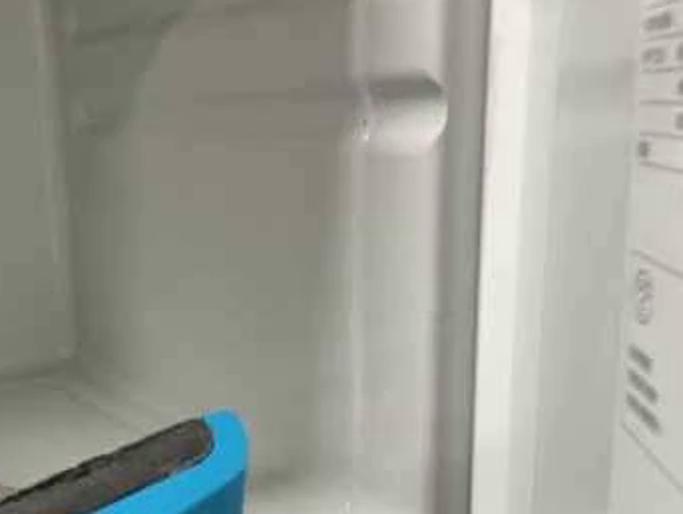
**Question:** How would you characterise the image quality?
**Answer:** Rather blurry and low in detail.

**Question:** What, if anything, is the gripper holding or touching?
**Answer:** The gripper does not appear to be holding anything in view.

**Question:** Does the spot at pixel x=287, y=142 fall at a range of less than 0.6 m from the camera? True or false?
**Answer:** true

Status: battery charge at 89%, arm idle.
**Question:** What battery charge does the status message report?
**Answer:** 89%

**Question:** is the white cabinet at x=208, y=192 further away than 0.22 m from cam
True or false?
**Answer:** true

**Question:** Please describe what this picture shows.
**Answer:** The picture shows the inside of an empty-looking white compartment, resembling a refrigerator or freezer, with a blue and dark grey gripper finger at the lower left and a white surface bearing blurred printed markings at the right.

